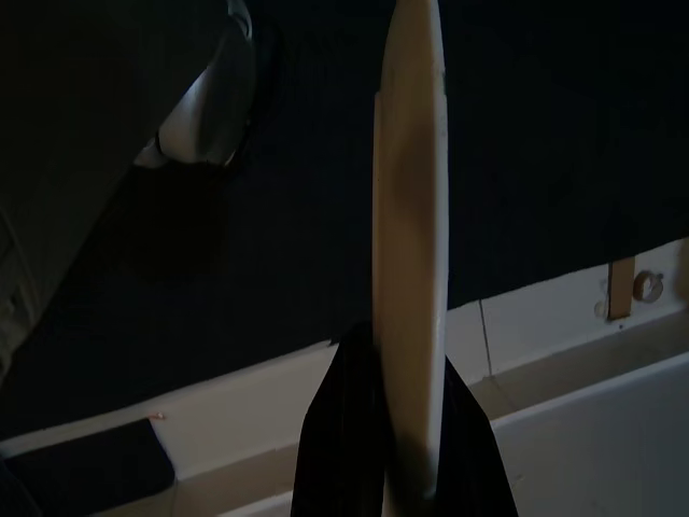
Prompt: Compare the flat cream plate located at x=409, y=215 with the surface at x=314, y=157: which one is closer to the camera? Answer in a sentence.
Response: Weighing the flat cream plate located at x=409, y=215 against the surface at x=314, y=157 for camera distance, the nearer is the flat cream plate located at x=409, y=215.

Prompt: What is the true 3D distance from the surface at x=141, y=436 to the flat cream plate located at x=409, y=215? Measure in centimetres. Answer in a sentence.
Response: The Euclidean distance from the surface at x=141, y=436 to the flat cream plate located at x=409, y=215 measures 73.2 centimetres.

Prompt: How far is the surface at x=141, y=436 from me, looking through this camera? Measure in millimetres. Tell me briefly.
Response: The depth of the surface at x=141, y=436 is 662 millimetres.

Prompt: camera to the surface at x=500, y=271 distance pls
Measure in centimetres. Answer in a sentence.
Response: Seen from the camera, the surface at x=500, y=271 lies at a depth of 65.1 centimetres.

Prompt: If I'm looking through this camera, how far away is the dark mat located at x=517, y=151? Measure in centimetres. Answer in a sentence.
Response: Seen from the camera, the dark mat located at x=517, y=151 lies at a depth of 59.7 centimetres.

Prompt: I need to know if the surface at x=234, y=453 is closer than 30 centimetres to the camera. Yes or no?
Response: No.

